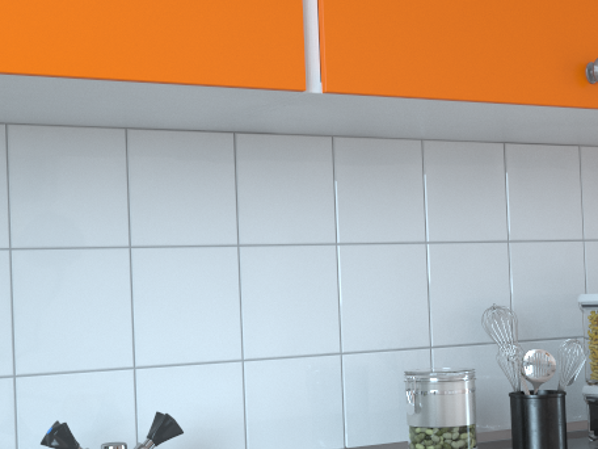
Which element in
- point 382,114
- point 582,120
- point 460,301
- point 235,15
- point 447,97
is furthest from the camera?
point 460,301

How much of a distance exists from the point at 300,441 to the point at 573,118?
70 cm

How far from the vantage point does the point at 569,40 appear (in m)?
1.79

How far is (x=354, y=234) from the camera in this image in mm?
2000

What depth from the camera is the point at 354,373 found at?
1.98 m

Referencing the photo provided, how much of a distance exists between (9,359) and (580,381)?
111cm

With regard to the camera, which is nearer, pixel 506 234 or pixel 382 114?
pixel 382 114

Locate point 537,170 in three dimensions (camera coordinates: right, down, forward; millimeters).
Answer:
(452, -103, 2212)

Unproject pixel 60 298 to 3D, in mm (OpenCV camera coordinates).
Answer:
(-356, 111, 1737)

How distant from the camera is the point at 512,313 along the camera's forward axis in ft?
7.09

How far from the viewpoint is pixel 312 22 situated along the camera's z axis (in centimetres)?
158

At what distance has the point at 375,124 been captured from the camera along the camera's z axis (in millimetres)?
1882

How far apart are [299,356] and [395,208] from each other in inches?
12.6

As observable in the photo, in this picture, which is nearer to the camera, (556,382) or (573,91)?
(573,91)

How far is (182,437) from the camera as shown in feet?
5.96

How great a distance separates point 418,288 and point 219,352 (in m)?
0.40

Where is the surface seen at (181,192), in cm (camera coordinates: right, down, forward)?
(-19, -5, 185)

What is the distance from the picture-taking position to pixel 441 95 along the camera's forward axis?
5.46ft

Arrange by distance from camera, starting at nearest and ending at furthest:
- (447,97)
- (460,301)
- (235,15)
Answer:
1. (235,15)
2. (447,97)
3. (460,301)

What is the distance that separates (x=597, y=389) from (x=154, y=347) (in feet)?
2.58

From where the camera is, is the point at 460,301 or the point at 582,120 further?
the point at 460,301

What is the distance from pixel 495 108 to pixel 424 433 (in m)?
0.52

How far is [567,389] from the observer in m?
2.21
